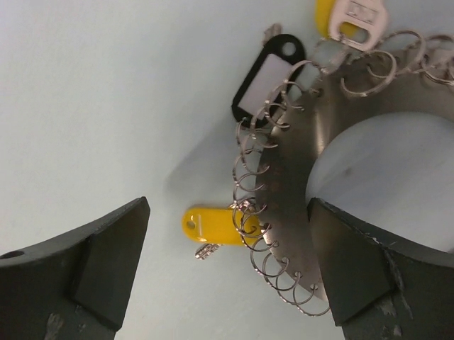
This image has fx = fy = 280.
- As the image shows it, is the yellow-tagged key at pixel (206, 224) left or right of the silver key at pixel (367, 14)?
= left
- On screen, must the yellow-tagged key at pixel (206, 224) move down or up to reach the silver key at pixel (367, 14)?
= up
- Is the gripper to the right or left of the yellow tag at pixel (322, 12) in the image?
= left
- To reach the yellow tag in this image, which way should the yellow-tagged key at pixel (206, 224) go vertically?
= up
